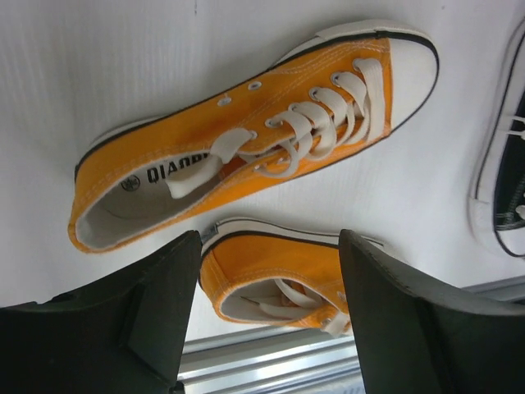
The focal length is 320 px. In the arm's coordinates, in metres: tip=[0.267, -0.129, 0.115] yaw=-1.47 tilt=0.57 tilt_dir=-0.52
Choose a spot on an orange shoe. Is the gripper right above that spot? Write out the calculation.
Orange shoe: pixel (336, 96)
Where the gripper would land: (239, 195)
Error right in the image ≈ 0.055 m
Error up in the image ≈ 0.057 m
Image right, in the arm's axes = (cos(yaw), sin(yaw)) = (cos(-1.47), sin(-1.47)) = (0.101, -0.995)
Image up, in the arm's axes = (-sin(yaw), cos(yaw)) = (0.995, 0.101)
Move = error right × image right + error up × image up = 0.055 × (0.101, -0.995) + 0.057 × (0.995, 0.101) = (0.062, -0.049) m
New position = tip + move = (0.267, -0.129) + (0.062, -0.049) = (0.329, -0.178) m
Distance to move = √(0.062² + (-0.049)²) = 0.079 m
Lined up (within 0.02 m)? 0.079 ≥ 0.02, so no
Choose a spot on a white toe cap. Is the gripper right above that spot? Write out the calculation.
White toe cap: pixel (414, 61)
Where the gripper would land: (239, 195)
Error right in the image ≈ 0.117 m
Error up in the image ≈ 0.074 m
Image right, in the arm's axes = (cos(yaw), sin(yaw)) = (cos(-1.47), sin(-1.47)) = (0.101, -0.995)
Image up, in the arm's axes = (-sin(yaw), cos(yaw)) = (0.995, 0.101)
Move = error right × image right + error up × image up = 0.117 × (0.101, -0.995) + 0.074 × (0.995, 0.101) = (0.085, -0.109) m
New position = tip + move = (0.267, -0.129) + (0.085, -0.109) = (0.352, -0.238) m
Distance to move = √(0.085² + (-0.109)²) = 0.138 m
Lined up (within 0.02 m)? 0.138 ≥ 0.02, so no
